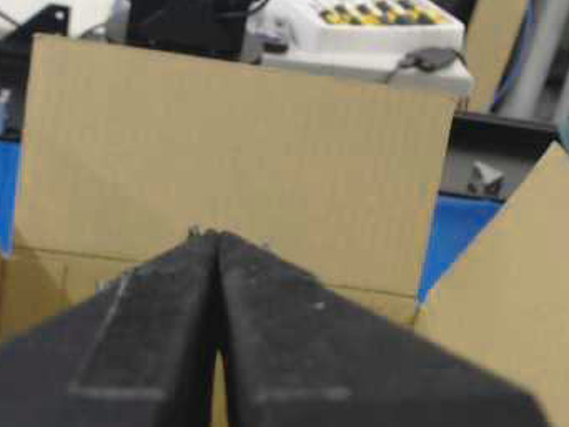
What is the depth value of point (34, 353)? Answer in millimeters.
about 107 mm
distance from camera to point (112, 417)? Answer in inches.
about 3.7 in
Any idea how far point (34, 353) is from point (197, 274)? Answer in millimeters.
about 31 mm
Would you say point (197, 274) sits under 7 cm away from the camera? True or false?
false
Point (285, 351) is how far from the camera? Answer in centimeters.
about 10.7 cm
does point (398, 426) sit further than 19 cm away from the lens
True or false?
false
